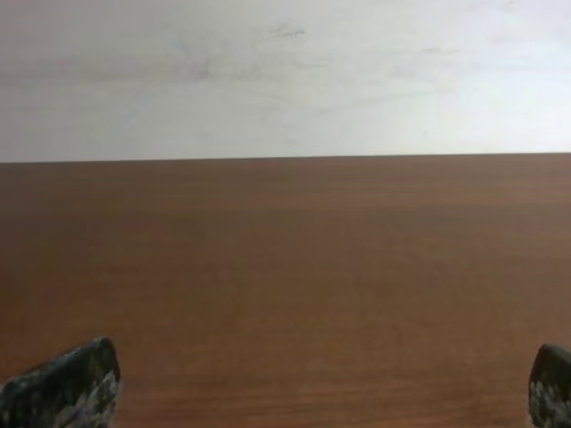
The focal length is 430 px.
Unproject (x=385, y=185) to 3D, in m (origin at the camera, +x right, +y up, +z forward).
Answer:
(0.126, 0.036, 0.527)

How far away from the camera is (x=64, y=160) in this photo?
2.184 feet

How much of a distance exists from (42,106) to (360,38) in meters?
0.444

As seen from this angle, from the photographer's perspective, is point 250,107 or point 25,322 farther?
point 250,107

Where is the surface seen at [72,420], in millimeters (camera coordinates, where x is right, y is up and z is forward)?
(-39, -38, 83)

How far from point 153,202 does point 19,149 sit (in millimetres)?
279

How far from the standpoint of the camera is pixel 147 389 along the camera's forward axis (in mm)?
298

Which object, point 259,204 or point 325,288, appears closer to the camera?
point 325,288

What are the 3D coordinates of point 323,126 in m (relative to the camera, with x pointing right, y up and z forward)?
(0.054, 0.124, 0.601)

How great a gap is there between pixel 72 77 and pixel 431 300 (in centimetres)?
54.1

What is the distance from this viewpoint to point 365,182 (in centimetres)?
53.8

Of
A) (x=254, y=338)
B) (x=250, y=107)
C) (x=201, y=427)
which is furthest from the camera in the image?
(x=250, y=107)

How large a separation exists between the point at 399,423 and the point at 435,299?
121 millimetres

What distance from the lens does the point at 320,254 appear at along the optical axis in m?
0.414

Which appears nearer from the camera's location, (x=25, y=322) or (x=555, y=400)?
(x=555, y=400)

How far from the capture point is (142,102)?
0.610 m

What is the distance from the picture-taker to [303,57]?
0.556 metres

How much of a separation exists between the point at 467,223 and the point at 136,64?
462 millimetres

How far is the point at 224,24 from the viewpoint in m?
0.546

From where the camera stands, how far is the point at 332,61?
0.555 meters

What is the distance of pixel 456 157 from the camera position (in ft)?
1.913

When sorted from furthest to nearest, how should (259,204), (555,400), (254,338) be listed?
(259,204) → (254,338) → (555,400)

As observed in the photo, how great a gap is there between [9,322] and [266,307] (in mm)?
204
